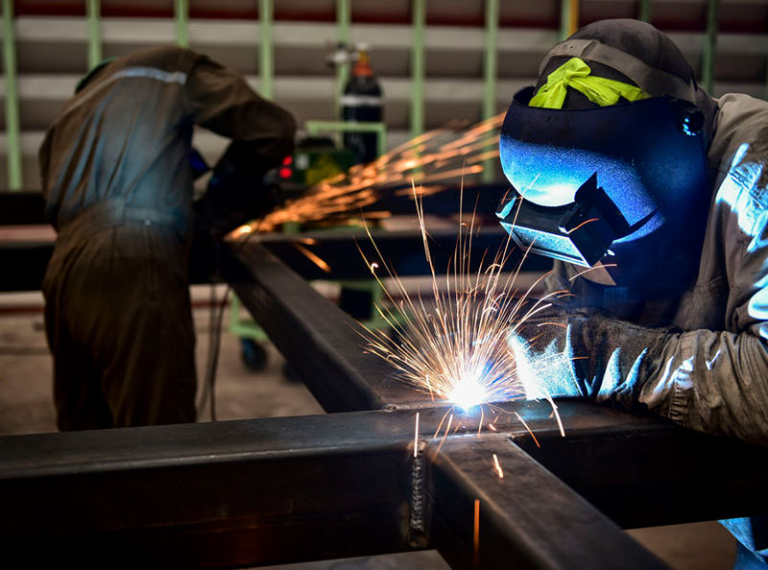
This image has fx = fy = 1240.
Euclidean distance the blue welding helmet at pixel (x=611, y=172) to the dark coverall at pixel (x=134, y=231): 133 centimeters.
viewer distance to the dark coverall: 275 centimeters.
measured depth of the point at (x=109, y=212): 277 centimeters.
